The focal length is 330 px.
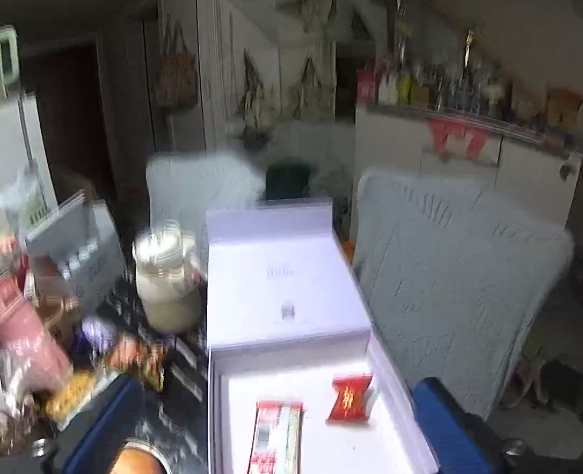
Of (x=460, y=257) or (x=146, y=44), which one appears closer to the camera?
(x=460, y=257)

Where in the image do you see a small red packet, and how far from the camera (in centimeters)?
(349, 398), 35.4 centimeters

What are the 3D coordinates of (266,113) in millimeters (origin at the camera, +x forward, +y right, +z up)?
(2127, -160, 843)

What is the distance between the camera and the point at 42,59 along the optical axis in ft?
7.724

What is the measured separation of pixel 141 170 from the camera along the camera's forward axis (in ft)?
10.502

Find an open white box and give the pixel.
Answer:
[216,434]

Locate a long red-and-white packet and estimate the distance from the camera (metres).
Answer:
(276, 450), 0.309 metres

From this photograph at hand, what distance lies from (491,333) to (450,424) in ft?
1.844

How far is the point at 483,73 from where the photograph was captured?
140.6cm

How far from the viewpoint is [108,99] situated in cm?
308.1

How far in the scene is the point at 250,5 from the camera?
1784 mm

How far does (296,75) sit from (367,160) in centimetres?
103.4

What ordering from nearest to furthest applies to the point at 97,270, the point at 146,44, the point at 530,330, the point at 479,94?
the point at 530,330
the point at 97,270
the point at 479,94
the point at 146,44

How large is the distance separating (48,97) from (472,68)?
374.8 cm

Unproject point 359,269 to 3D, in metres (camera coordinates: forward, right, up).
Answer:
(0.683, 0.143, -0.066)

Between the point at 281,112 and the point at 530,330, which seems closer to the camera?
the point at 530,330

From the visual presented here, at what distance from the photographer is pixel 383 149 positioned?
165.8cm

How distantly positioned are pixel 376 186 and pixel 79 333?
2.029 feet

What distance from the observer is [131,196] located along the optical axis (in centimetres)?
345.1

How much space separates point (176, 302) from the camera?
467 mm
